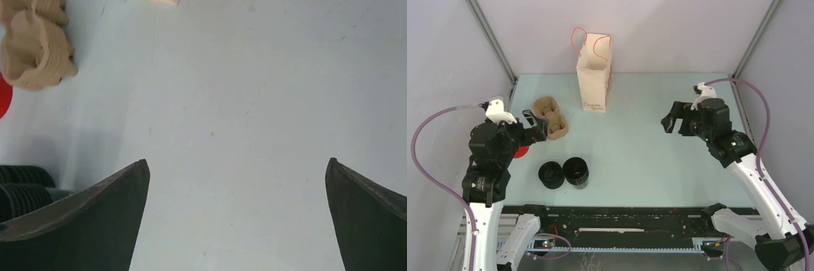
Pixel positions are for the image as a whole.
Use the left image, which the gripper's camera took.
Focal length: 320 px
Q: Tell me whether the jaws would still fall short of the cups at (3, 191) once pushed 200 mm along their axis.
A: no
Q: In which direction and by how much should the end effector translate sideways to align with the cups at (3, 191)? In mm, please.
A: left 283 mm
